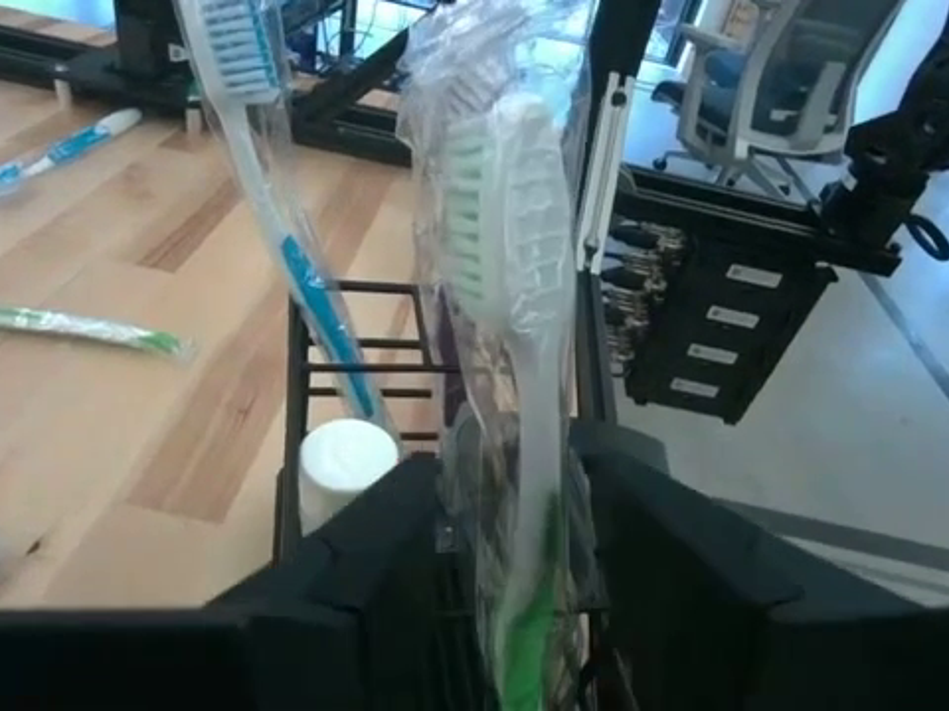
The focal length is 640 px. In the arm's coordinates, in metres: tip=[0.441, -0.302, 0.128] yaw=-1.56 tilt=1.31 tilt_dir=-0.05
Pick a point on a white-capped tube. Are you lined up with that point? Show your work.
White-capped tube: pixel (348, 459)
Where the gripper would land if lowered straight down: (522, 473)
Gap right in the picture ≈ -0.030 m
Gap up in the picture ≈ 0.025 m
Picture right, in the arm's axes = (cos(yaw), sin(yaw)) = (cos(-1.56), sin(-1.56)) = (0.011, -1.000)
Picture up, in the arm's axes = (-sin(yaw), cos(yaw)) = (1.000, 0.011)
Move = gap right · picture right + gap up · picture up = -0.030 · (0.011, -1.000) + 0.025 · (1.000, 0.011) = (0.025, 0.030) m
New position = tip + move = (0.441, -0.302) + (0.025, 0.030) = (0.466, -0.272) m
Distance to move = √(0.025² + 0.030²) = 0.039 m
Lined up (within 0.02 m)? 0.039 ≥ 0.02, so no
